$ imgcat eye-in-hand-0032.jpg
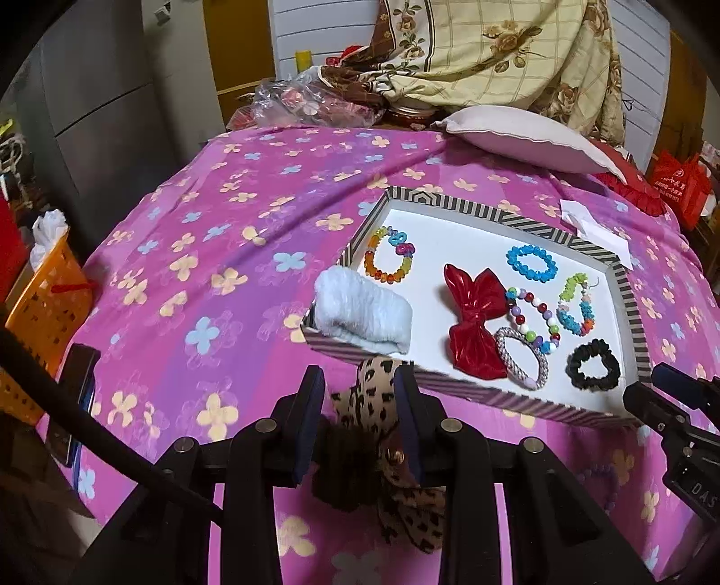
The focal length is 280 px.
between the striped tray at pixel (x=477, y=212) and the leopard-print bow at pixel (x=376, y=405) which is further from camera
striped tray

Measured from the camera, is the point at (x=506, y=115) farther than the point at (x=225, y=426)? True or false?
true

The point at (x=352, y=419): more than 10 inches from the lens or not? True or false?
false

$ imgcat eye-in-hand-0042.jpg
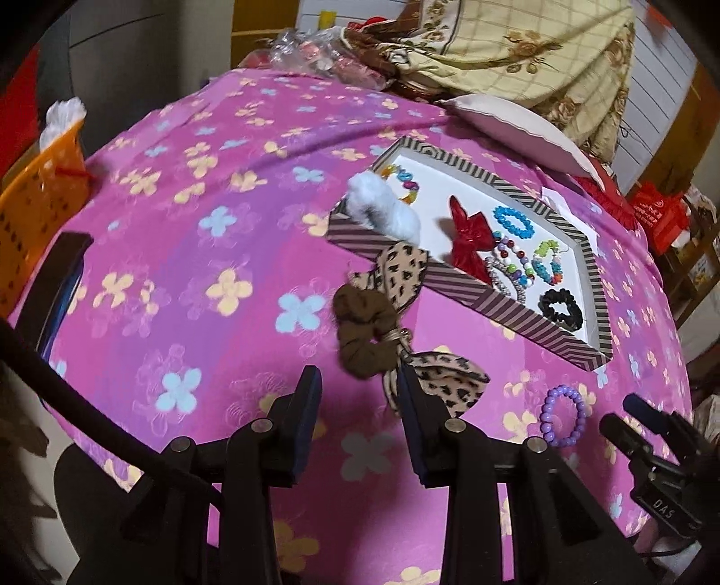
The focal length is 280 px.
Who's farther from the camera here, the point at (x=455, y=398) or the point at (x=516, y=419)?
point at (x=516, y=419)

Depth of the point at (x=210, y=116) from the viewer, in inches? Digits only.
15

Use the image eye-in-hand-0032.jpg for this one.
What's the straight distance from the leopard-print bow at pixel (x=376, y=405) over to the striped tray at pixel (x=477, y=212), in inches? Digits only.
10

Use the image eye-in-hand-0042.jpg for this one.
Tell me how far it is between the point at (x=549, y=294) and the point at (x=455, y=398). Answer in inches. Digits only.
8

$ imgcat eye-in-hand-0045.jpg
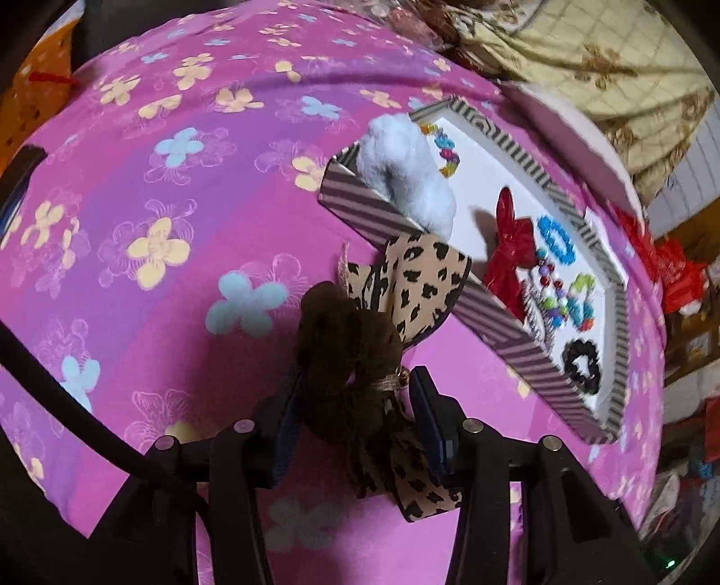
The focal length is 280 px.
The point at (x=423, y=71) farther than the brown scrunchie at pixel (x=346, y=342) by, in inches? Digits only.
9

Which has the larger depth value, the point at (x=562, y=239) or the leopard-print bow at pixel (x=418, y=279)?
point at (x=562, y=239)

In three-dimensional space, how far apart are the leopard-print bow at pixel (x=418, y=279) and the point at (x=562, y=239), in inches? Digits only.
10

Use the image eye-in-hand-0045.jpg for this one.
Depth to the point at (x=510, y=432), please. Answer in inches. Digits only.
6

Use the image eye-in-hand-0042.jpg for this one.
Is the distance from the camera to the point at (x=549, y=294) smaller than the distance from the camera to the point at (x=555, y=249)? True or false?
true

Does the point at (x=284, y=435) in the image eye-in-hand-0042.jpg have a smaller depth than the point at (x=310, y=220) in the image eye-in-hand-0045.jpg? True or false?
true

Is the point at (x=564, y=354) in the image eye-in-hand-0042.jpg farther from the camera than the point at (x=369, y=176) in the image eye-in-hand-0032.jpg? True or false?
false

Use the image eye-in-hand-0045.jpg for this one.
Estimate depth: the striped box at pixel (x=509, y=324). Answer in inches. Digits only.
6

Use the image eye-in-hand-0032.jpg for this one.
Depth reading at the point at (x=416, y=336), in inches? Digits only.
9

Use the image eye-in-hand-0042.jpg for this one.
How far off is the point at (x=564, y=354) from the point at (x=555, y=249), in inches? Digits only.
7

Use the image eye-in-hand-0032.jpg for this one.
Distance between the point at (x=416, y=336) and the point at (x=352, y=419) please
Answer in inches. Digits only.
4

